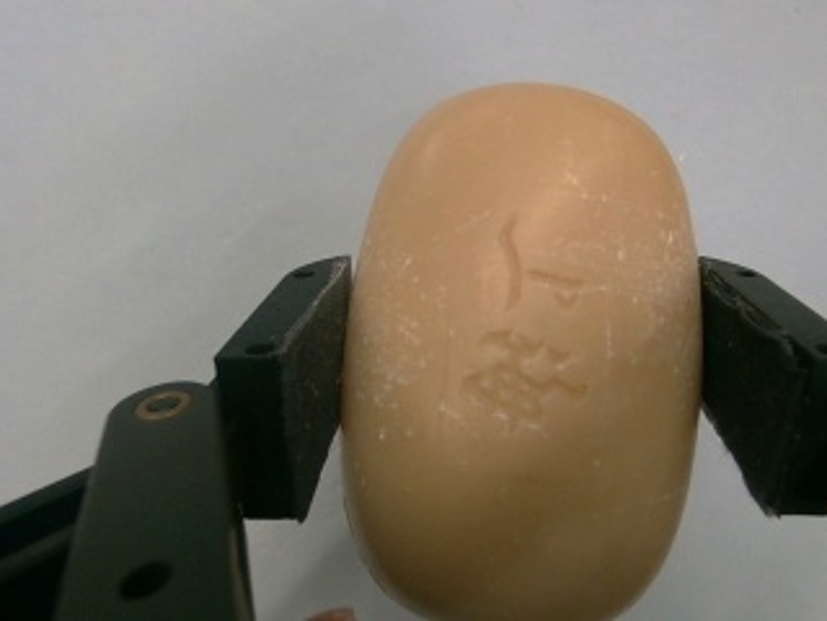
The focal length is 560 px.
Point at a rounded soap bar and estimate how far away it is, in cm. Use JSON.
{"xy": [523, 376], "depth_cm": 7.5}
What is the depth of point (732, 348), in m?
0.087
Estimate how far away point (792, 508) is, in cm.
7.7
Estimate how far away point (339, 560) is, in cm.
13.6
